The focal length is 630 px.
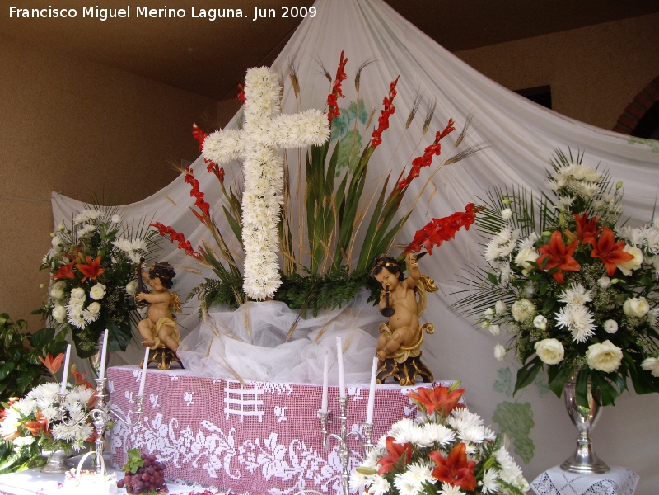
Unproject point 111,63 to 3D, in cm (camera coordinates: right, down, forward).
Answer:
(-126, -106, 364)

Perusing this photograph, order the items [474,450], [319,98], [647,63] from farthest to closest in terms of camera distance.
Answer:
1. [647,63]
2. [319,98]
3. [474,450]

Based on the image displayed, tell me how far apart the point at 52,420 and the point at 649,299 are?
78.0 inches

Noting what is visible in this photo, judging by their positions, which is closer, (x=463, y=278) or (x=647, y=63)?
(x=463, y=278)

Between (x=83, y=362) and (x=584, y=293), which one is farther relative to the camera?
(x=83, y=362)

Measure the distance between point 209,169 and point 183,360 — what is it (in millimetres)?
699

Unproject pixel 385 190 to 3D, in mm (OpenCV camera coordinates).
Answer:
(207, -207, 2314)

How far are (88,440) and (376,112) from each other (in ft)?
5.31

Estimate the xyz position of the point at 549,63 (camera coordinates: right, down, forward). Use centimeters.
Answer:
(113, -95, 324)

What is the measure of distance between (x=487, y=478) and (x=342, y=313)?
814 mm

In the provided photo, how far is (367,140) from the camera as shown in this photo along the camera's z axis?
235 cm

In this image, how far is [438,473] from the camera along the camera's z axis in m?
1.26

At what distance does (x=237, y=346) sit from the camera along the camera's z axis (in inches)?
78.6

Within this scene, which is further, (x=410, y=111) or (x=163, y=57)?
(x=163, y=57)

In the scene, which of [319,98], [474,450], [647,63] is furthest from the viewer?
[647,63]

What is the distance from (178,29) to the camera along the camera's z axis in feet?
10.2

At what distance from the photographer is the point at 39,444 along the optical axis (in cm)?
221

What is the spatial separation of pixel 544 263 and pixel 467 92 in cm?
79

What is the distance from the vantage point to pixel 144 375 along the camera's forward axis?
6.54 feet

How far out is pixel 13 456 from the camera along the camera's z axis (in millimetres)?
2350

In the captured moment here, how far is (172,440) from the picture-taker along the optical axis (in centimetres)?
209

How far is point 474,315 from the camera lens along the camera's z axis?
6.68 feet

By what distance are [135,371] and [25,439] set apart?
0.44 metres
